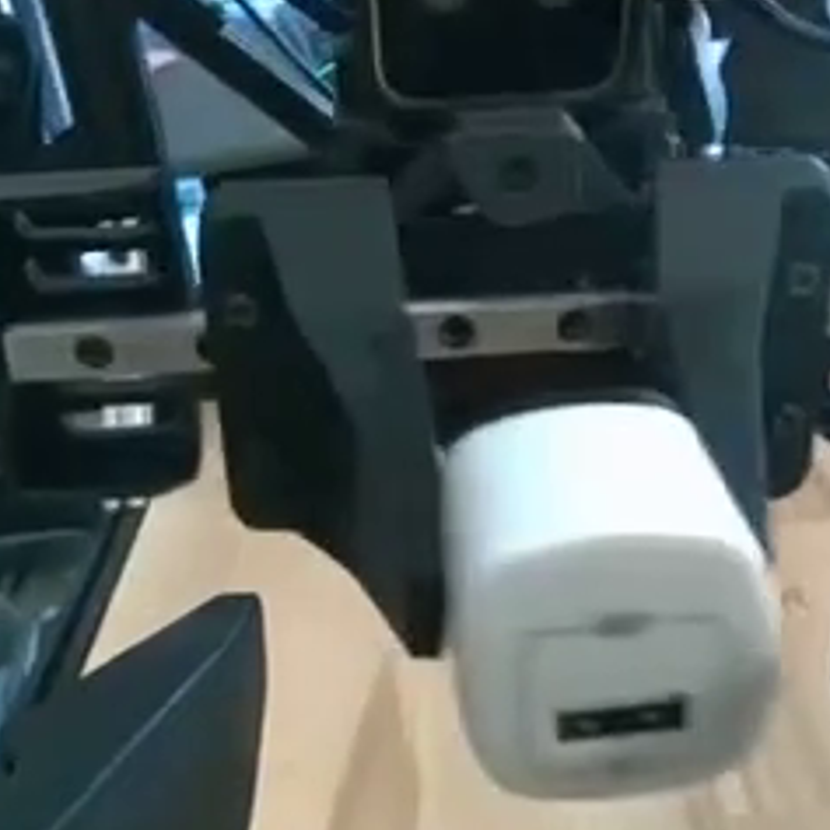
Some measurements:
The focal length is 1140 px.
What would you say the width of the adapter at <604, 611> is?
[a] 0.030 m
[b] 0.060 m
[a] 0.030 m
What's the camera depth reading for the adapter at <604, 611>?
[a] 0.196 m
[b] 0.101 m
[b] 0.101 m
